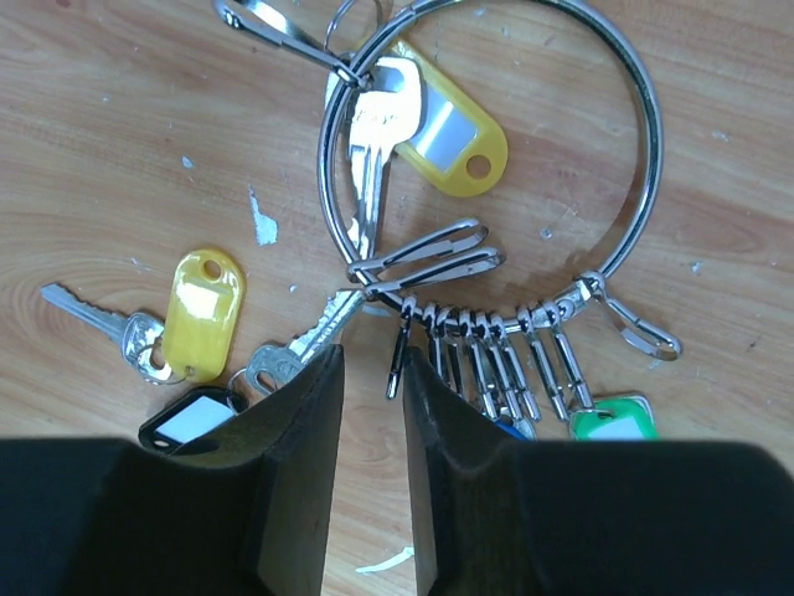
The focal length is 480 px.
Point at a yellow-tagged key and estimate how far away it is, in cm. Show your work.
Location: (207, 291)
Edge pixels: (168, 307), (236, 322)
Size in the image = √((236 − 168)² + (322 − 307)²) = 70 px
Actual size ≈ 2.3 cm
Depth = focal length × actual size / size in the image = 480 × 2.3 / 70 = 15.8 cm
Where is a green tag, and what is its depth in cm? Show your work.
Location: (615, 419)
Edge pixels: (571, 417), (653, 417)
Size in the image = 653 − 571 = 82 px
Actual size ≈ 2.3 cm
Depth = focal length × actual size / size in the image = 480 × 2.3 / 82 = 13.5 cm
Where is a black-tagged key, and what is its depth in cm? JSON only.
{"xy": [205, 409], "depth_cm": 16.7}
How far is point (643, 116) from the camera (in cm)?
11.5
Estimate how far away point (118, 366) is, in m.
0.175
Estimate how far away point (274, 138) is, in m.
0.133
